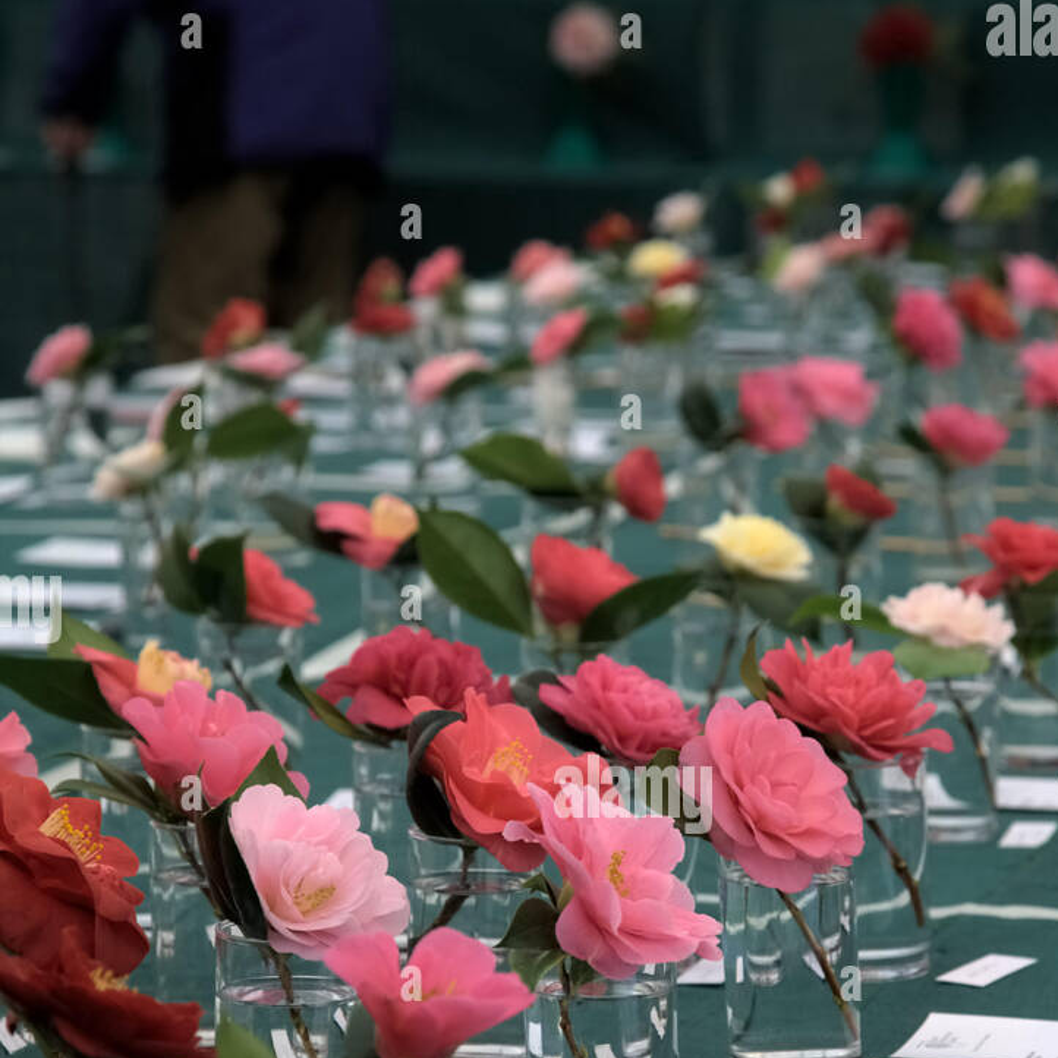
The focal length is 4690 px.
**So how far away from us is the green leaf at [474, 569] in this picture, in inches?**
102.6 in

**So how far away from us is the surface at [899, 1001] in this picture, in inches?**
94.4 in

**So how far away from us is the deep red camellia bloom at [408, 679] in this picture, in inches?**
91.6 in

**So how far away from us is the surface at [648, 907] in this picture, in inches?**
75.6 in

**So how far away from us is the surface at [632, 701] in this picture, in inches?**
85.9 in

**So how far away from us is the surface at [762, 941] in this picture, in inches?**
88.5 in

